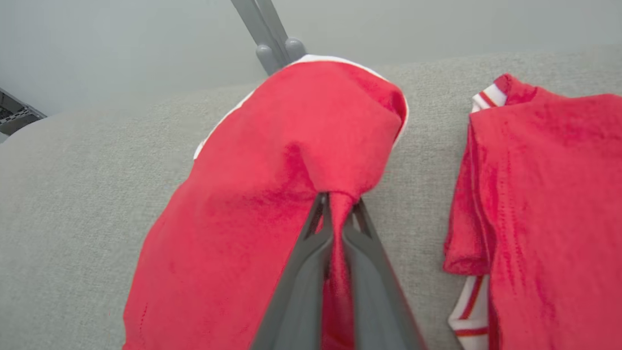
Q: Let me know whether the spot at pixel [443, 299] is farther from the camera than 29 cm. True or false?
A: False.
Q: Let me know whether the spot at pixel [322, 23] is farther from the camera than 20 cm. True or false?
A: True.
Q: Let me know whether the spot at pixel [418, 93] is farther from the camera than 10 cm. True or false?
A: True.
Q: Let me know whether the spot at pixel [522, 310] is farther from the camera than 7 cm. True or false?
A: True.
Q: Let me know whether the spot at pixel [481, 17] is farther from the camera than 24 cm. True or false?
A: True.
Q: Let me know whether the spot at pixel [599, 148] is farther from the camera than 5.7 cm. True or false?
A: True.
